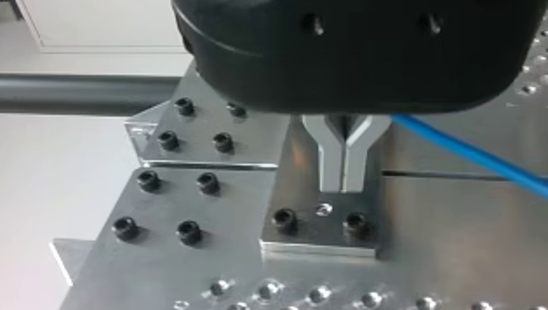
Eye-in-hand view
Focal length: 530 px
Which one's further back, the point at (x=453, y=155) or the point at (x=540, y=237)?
point at (x=453, y=155)
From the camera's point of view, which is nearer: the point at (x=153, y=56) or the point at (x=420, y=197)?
point at (x=420, y=197)
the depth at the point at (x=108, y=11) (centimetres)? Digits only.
162.2
